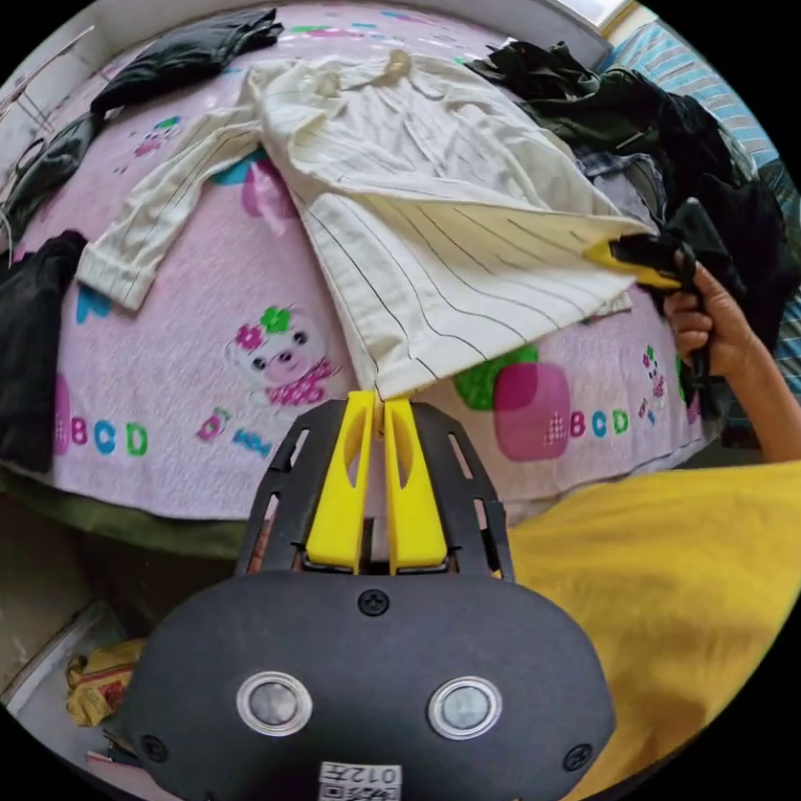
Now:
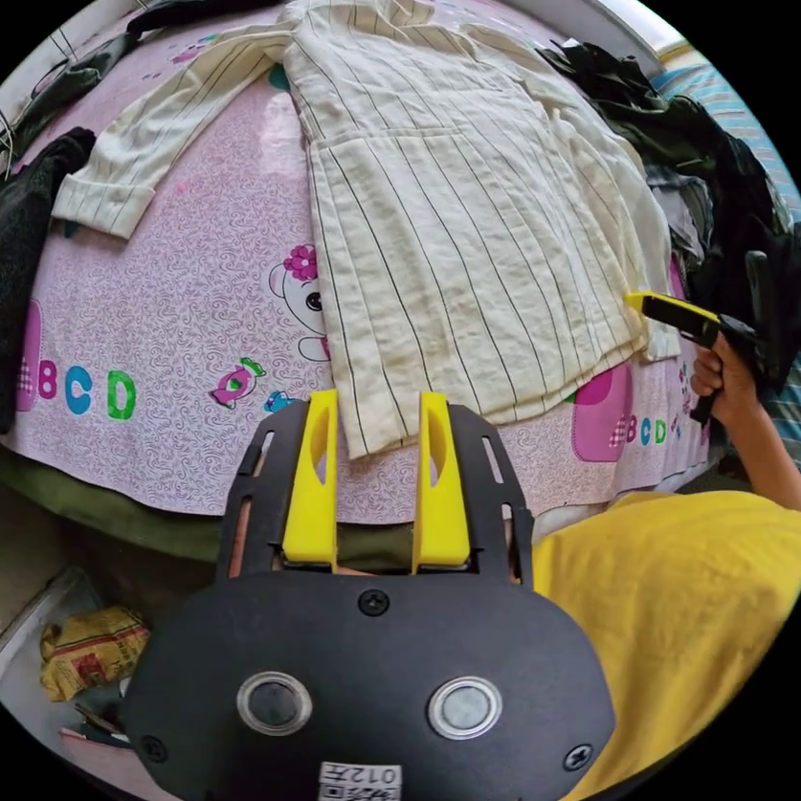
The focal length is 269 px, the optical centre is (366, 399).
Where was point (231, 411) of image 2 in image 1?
[210, 445]
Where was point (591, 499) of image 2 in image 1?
[535, 494]
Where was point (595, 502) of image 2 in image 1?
[541, 498]
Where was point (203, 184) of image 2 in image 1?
[175, 281]
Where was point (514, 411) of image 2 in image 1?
hidden
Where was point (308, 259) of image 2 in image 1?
[252, 334]
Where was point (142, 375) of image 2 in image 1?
[151, 423]
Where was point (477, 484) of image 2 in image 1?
moved
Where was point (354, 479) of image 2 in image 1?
hidden
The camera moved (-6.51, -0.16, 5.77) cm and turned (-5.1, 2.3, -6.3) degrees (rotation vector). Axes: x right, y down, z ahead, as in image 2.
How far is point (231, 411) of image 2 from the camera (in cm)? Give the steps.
Match in image 1: (210, 445)
Lens distortion: too large to triangulate
Depth by eye ≈ 14.7 cm
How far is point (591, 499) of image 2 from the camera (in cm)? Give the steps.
Match in image 1: (535, 494)
Lens distortion: too large to triangulate
Depth by eye ≈ 19.8 cm
